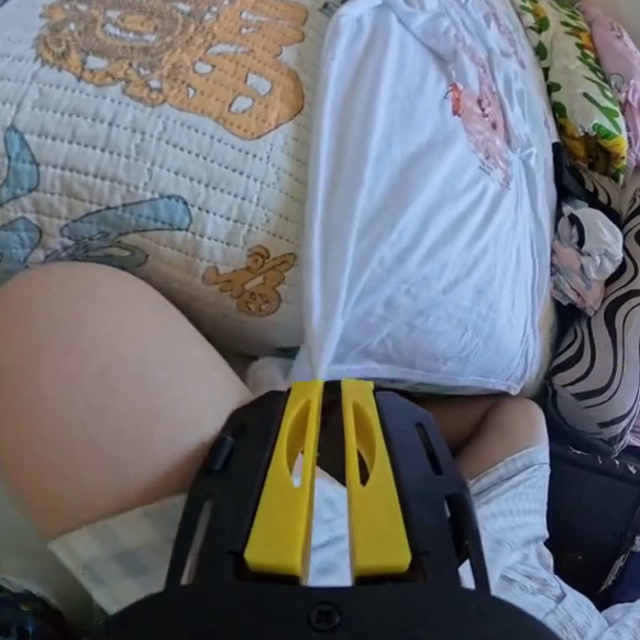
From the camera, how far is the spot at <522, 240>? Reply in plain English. Somewhere near 44.2 cm.
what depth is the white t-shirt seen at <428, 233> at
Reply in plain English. Approximately 27.1 cm.
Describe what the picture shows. A gripper with yellow fingers holds the edge of a white garment laid over a patterned quilt, with a person's bare legs on either side and other fabrics to the right.
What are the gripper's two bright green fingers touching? The fingers are yellow, and they touch white fabric.
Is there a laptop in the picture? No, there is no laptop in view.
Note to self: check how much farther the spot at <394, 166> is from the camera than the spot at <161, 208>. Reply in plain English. The spot at <394, 166> sits 9.3 cm further back.
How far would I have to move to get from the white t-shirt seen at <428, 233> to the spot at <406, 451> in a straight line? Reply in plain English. Around 23.6 cm, point to point.
